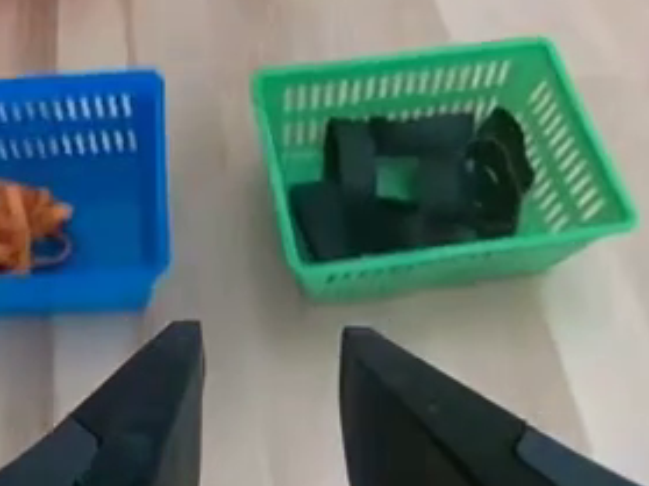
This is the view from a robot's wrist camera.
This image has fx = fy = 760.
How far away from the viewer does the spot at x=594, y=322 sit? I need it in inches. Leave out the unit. 15.1
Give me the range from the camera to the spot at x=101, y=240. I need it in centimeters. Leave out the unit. 37.2
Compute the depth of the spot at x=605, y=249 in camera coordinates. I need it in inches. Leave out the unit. 15.9
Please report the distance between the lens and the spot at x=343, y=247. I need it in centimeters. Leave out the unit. 35.9
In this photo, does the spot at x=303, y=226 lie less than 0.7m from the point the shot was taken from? yes
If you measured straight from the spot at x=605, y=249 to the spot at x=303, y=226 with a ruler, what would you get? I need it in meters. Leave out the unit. 0.155
